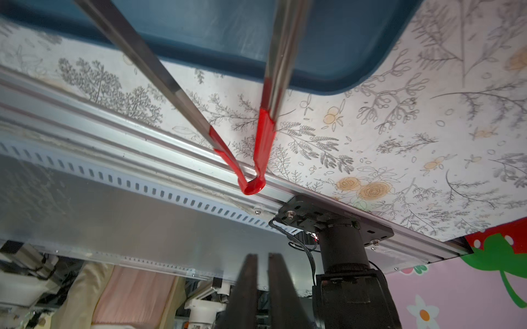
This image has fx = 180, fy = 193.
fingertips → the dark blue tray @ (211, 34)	14 centimeters
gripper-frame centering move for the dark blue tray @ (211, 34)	3 centimeters to the left, then 10 centimeters up
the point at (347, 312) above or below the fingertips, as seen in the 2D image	below
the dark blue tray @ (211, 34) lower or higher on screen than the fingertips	higher
